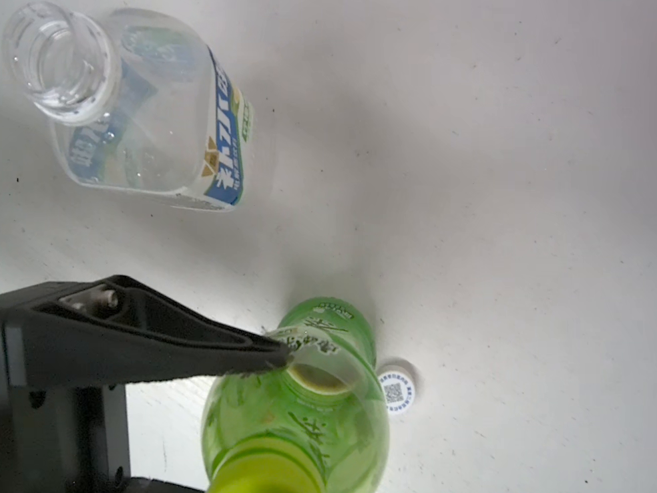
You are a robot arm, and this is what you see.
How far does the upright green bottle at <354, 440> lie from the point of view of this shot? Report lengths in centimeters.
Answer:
14.2
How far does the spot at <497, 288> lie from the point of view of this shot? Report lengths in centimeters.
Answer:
30.9
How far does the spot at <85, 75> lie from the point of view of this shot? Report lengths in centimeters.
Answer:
13.3
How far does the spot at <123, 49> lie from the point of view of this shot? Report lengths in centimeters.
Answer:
15.3
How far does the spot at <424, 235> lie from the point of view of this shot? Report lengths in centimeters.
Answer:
31.2
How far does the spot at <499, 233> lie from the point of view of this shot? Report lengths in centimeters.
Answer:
30.9
